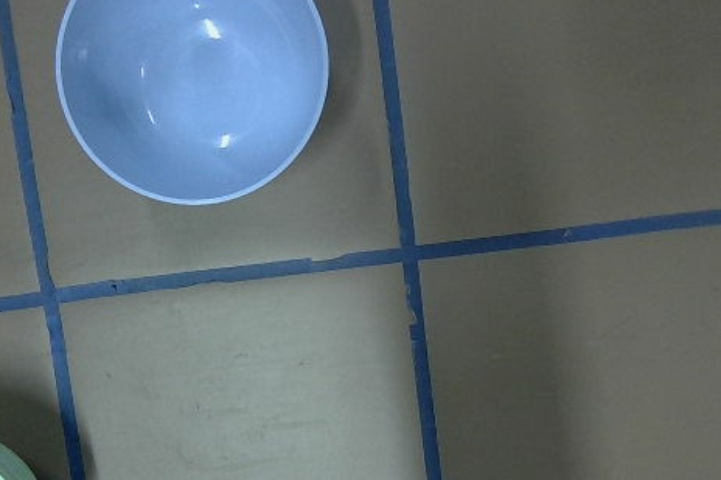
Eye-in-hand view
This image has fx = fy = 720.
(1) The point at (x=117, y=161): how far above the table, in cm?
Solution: About 2.5 cm.
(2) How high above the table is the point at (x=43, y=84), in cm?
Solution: About 0.0 cm.
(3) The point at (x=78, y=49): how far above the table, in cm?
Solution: About 2.2 cm.
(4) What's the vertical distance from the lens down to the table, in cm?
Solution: About 41.5 cm.
